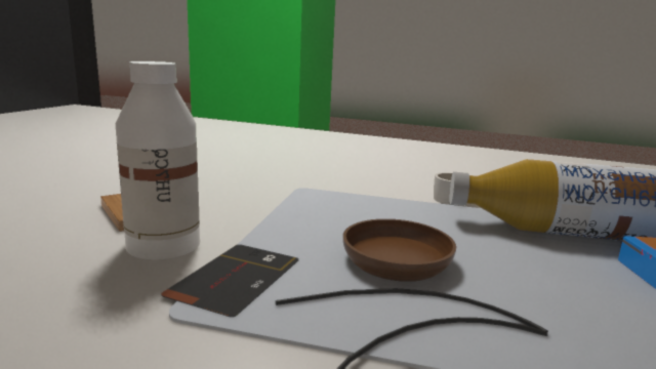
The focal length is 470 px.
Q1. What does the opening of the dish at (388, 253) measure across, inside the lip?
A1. 78 mm.

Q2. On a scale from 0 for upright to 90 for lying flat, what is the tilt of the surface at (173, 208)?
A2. 0°.

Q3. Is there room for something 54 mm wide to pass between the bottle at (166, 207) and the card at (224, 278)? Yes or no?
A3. No.

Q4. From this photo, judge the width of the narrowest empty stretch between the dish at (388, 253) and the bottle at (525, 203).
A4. 54 mm.

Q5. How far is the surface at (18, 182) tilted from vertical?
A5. 90°.

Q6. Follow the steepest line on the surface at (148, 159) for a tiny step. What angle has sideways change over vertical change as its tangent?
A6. 0°.

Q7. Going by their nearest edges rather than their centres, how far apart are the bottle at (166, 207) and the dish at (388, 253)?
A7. 111 mm.

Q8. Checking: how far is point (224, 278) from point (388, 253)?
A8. 121 mm.

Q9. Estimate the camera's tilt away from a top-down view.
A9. 73°.

